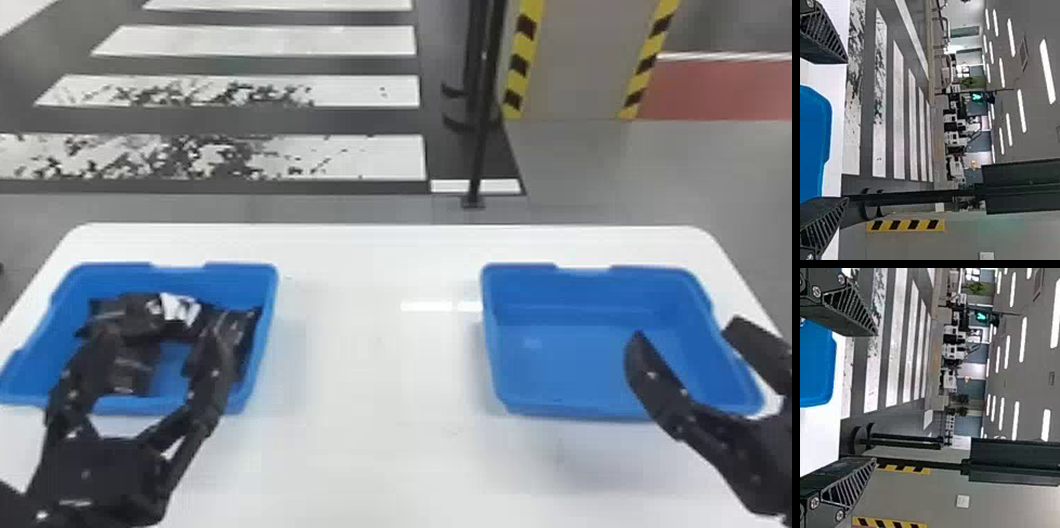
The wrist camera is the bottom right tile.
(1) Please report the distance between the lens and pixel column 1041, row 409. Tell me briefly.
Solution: Pixel column 1041, row 409 lies at roughly 445.9 centimeters from the camera.
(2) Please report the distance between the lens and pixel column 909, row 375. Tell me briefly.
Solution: Pixel column 909, row 375 lies at roughly 464.5 centimeters from the camera.
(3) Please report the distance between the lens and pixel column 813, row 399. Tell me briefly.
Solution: Pixel column 813, row 399 lies at roughly 42.5 centimeters from the camera.
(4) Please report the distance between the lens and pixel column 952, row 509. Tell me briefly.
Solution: Pixel column 952, row 509 lies at roughly 239.0 centimeters from the camera.
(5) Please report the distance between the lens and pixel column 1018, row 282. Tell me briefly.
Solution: Pixel column 1018, row 282 lies at roughly 729.4 centimeters from the camera.
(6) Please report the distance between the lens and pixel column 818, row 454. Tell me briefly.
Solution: Pixel column 818, row 454 lies at roughly 56.8 centimeters from the camera.
